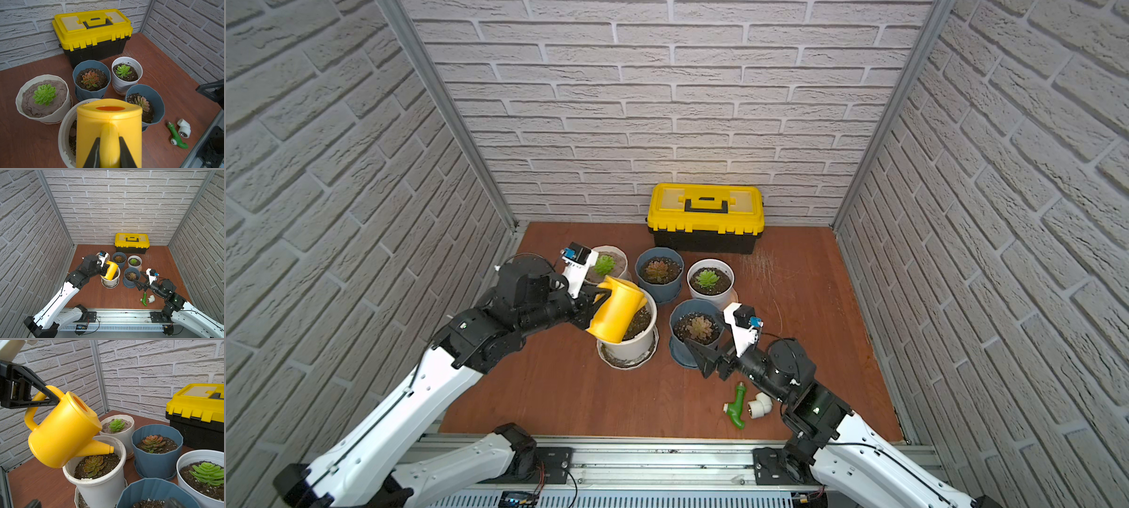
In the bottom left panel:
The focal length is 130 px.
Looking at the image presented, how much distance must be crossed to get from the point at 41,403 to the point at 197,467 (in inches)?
13.82

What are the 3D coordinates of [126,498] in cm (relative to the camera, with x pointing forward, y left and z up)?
(25.1, -2.8, -13.9)

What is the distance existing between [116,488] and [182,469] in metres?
0.162

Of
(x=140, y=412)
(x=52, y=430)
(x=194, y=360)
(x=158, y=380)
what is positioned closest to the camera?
(x=52, y=430)

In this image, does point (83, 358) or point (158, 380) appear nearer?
point (158, 380)

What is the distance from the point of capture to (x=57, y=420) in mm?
225

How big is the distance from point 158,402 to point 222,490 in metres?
0.506

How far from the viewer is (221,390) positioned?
0.442m

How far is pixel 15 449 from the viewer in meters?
0.646

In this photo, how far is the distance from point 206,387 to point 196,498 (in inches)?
15.56

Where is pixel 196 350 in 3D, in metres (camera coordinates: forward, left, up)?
(0.511, -0.308, 0.248)

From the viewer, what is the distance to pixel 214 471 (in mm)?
269

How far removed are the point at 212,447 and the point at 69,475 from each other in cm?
45.0

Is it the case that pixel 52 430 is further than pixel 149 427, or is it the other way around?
pixel 149 427

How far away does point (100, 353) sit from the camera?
33.85 inches

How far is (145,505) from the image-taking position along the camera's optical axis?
0.265 metres

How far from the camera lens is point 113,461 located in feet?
1.189

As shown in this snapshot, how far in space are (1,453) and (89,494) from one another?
59.4 cm

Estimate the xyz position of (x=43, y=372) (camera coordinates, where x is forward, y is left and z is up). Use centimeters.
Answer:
(67.9, 37.0, 25.4)

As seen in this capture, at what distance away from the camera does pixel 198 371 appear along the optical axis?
532 mm

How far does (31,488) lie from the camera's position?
1.510 feet

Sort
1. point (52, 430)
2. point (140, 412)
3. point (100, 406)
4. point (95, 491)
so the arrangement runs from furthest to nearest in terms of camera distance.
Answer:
point (100, 406) → point (140, 412) → point (95, 491) → point (52, 430)

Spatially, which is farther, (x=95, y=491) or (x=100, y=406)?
(x=100, y=406)
